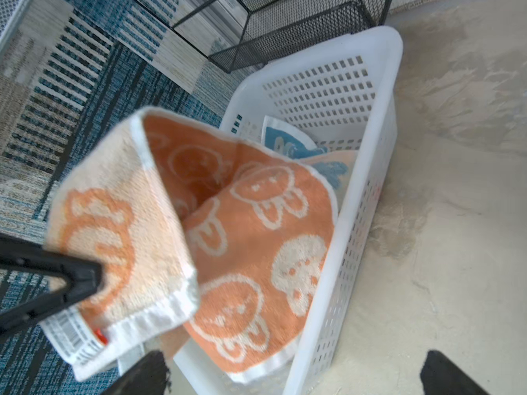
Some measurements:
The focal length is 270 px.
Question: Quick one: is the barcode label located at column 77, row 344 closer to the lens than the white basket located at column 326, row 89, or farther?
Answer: Closer

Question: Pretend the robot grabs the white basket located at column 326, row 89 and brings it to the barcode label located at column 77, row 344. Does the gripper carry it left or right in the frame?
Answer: Left

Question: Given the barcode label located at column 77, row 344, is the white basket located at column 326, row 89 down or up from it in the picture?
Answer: Up

